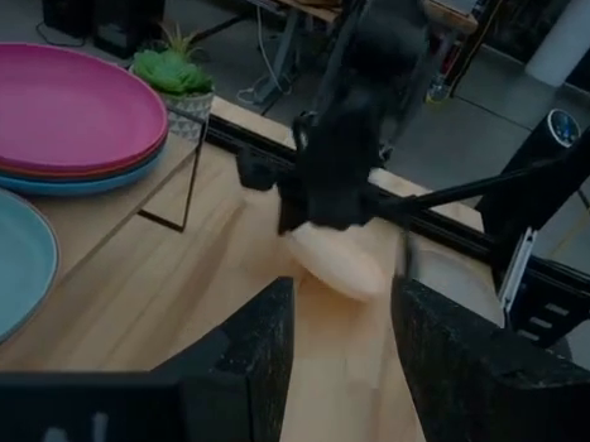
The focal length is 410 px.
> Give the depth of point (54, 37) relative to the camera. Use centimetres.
256.4 centimetres.
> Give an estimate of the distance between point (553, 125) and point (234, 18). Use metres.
It comes to 3.275 metres.
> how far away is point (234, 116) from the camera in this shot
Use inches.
Roughly 34.3 inches from the viewpoint.
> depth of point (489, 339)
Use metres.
Roughly 0.068 metres from the viewpoint.
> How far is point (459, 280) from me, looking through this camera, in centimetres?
Maybe 70.6 centimetres.
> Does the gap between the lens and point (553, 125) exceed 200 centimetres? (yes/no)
No.
